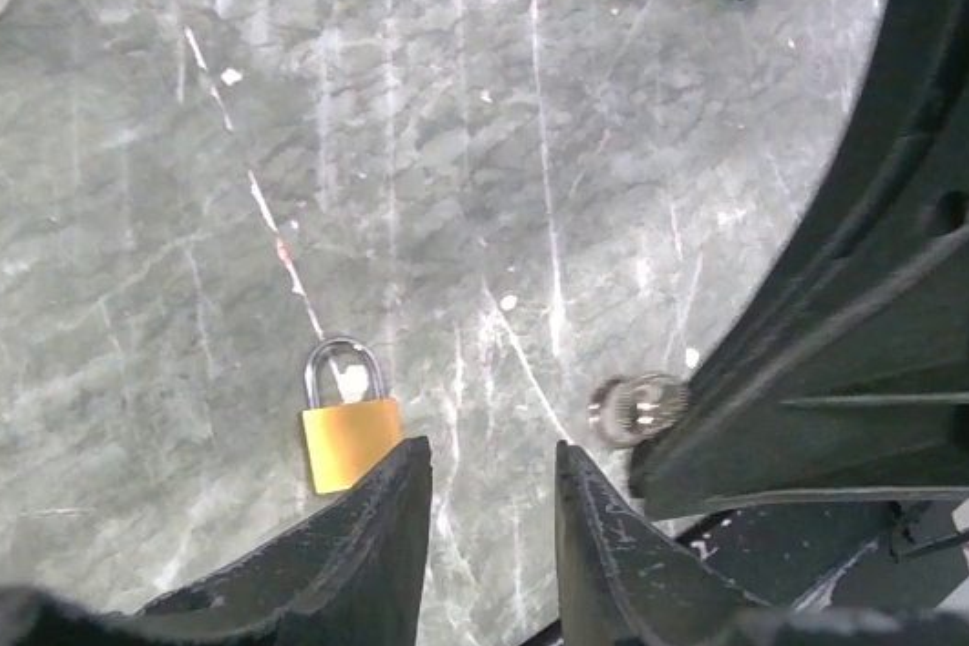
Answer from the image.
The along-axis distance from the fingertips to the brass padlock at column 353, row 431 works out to 0.084 metres.
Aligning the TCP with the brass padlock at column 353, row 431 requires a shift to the left.
